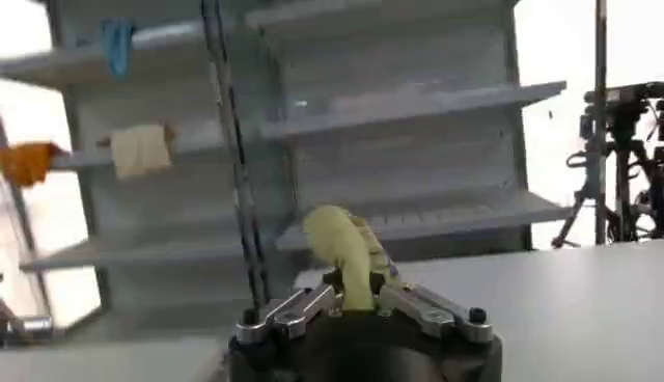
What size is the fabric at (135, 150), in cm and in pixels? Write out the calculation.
True size ≈ 18.5 cm
Endpoints: (112, 156), (166, 144)
Size in the image = sqrt((166 - 112)^2 + (156 - 144)^2) = 55 px
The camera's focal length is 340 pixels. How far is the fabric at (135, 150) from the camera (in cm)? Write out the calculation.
Depth = focal length * true size / size in the image = 340 * 18.5 / 55 = 114.4 cm
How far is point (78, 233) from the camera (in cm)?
189.1
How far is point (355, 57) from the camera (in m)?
1.348
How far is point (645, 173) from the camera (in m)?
1.030
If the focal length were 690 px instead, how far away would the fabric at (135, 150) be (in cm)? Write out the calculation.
Depth = focal length * true size / size in the image = 690 * 18.5 / 55 = 232.1 cm
